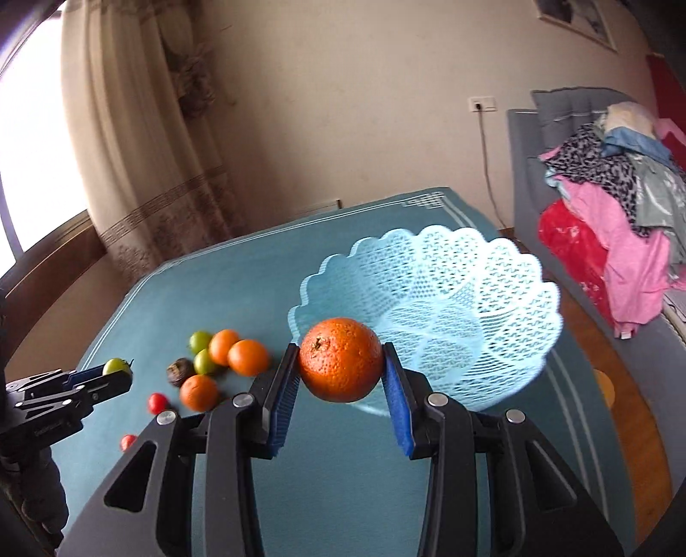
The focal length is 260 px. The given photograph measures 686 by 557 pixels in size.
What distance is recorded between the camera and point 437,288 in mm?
272

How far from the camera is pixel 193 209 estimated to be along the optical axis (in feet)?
3.337

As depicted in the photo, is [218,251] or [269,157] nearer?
[218,251]

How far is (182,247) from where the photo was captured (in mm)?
832

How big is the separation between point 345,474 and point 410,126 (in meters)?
1.517

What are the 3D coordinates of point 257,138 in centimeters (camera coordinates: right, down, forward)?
(-46.8, -82.1, 128.0)

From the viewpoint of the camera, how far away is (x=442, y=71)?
3.357 ft

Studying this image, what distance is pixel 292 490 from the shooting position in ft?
0.485

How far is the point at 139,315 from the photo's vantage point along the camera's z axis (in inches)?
16.42

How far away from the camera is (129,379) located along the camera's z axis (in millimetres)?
154

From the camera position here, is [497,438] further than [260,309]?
No

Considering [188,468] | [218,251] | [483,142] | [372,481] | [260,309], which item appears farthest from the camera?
[483,142]

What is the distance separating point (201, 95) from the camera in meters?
0.949

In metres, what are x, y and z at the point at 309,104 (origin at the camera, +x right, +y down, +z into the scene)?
(-0.166, -0.965, 1.180)

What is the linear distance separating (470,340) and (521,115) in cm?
159.5

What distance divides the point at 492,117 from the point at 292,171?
1252 mm

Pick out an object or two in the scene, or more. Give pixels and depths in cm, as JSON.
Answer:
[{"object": "light blue lattice basket", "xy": [472, 300], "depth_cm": 24.3}, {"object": "curtain", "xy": [142, 172], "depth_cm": 66.3}]

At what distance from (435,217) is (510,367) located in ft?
1.036
